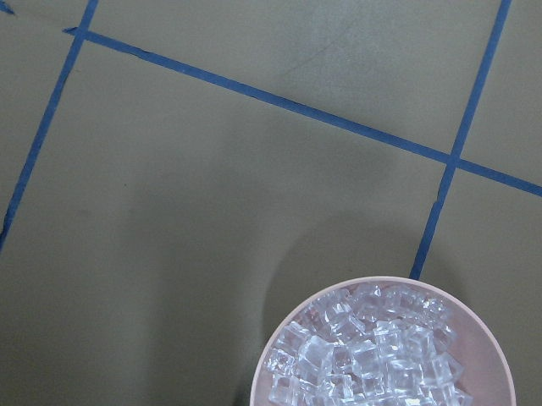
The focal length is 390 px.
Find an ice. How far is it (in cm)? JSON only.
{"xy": [284, 389], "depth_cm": 34.1}
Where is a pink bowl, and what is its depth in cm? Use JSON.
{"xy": [486, 378], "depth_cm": 31.8}
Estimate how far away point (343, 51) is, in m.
0.402
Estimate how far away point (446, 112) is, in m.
0.400
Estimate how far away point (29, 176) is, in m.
0.395
